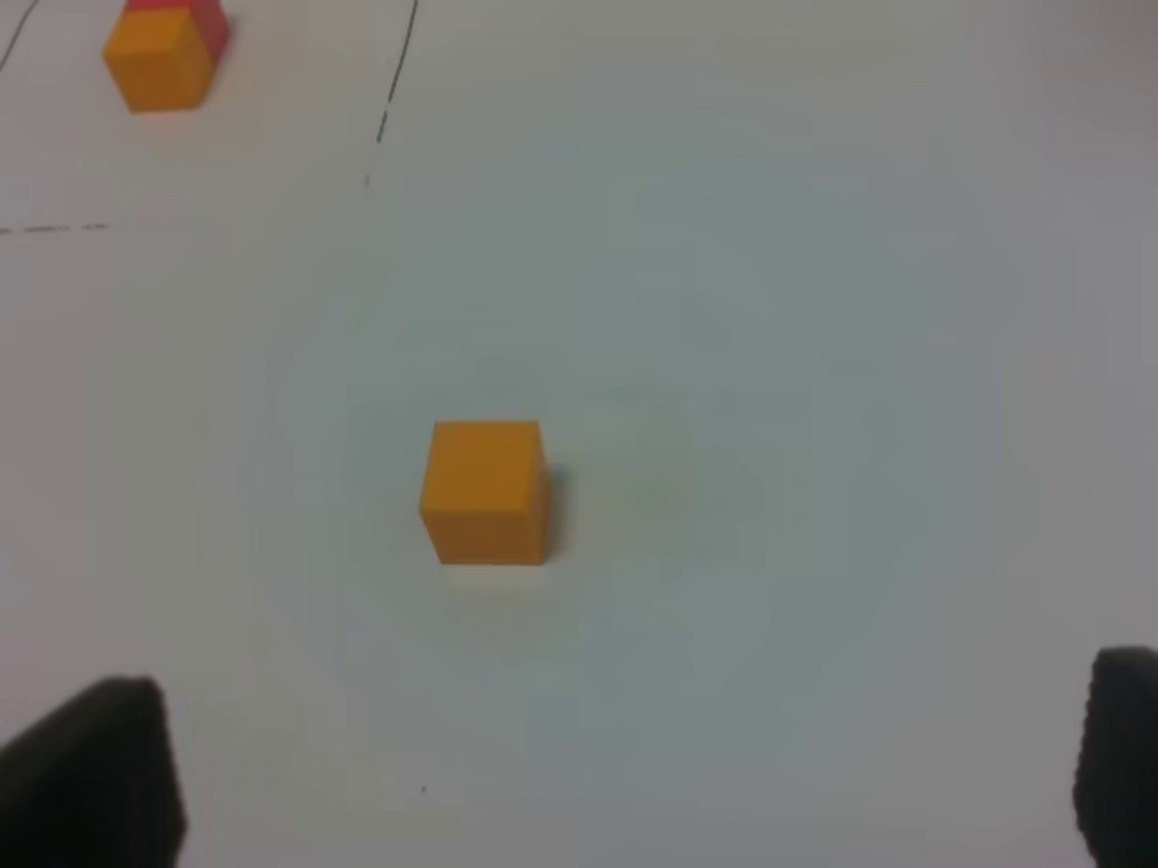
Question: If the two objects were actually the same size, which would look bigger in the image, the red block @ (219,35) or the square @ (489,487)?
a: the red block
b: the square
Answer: b

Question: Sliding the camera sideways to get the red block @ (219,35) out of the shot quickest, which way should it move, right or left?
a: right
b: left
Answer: a

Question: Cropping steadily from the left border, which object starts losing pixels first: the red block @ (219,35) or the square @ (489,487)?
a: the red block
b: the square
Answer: a

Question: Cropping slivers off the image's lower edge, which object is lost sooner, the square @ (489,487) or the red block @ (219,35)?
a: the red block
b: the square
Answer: b

